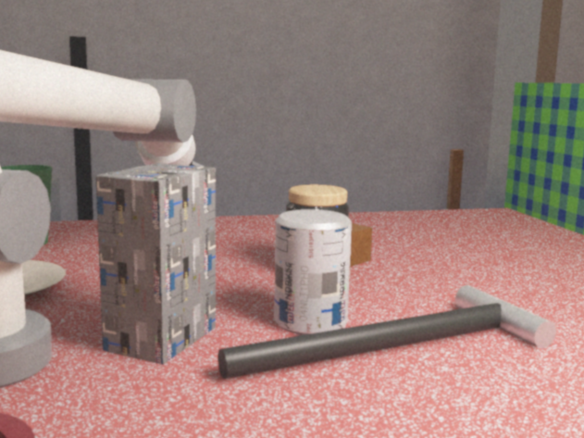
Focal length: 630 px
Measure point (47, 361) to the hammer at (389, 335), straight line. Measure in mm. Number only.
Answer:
296
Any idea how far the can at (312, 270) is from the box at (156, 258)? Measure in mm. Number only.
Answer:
150
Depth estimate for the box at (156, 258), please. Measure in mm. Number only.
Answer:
517
